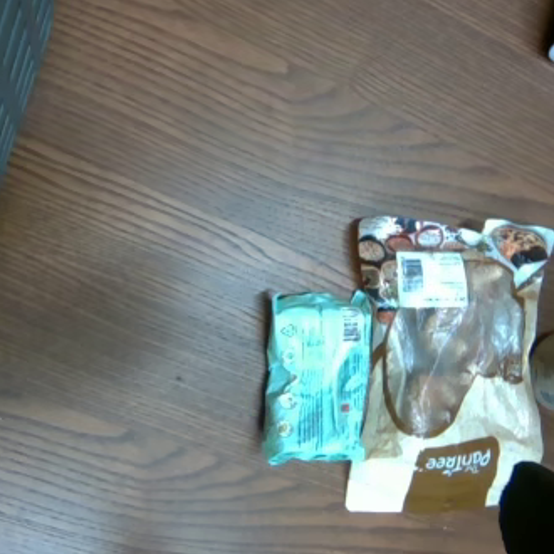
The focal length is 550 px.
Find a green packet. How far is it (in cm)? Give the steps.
Location: (321, 323)
Edges: (313, 461), (321, 295)
Span in the image = √((321 - 313)² + (461 - 295)²) = 166 px
Actual span ≈ 11.5 cm
Depth = focal length · actual span / span in the image = 550 · 11.5 / 166 = 38.1 cm
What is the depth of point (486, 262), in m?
0.396
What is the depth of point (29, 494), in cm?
37.3
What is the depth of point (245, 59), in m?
0.385
